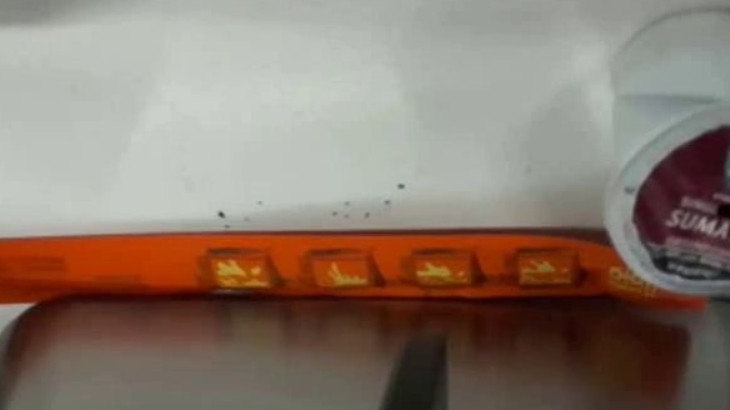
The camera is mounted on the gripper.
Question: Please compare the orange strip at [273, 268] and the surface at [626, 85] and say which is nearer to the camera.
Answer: the surface at [626, 85]

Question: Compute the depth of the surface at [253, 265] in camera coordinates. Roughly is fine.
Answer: 249 mm

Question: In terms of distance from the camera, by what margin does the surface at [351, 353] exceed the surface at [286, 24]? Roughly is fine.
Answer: 40 mm

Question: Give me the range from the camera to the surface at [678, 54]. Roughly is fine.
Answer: 180 mm

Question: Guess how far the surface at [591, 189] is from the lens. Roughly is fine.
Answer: 228 mm

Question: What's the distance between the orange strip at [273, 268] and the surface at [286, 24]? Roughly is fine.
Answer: 72 mm

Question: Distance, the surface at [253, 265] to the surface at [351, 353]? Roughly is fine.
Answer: 35 mm

